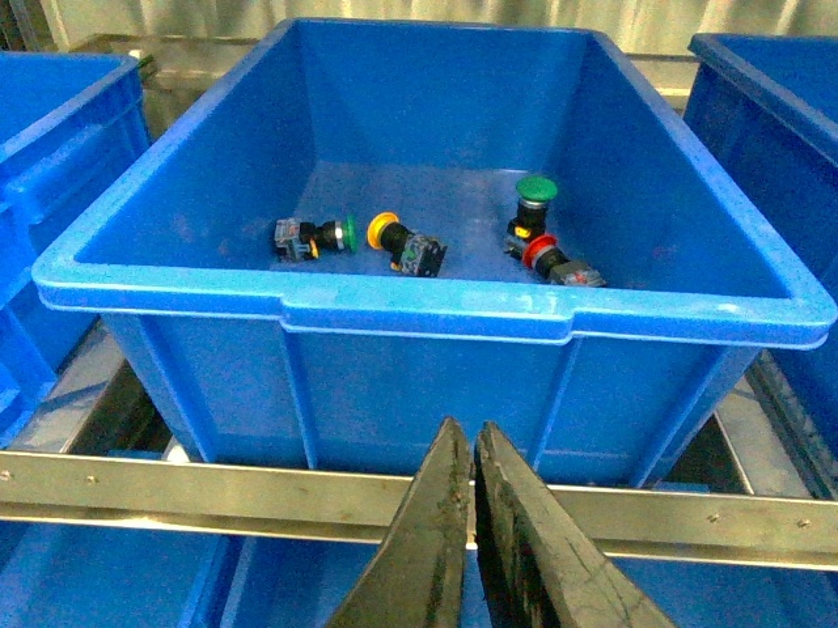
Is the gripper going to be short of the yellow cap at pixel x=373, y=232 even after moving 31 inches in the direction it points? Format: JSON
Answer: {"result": false}
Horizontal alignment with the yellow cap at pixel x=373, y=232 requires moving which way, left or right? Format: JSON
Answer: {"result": "left"}
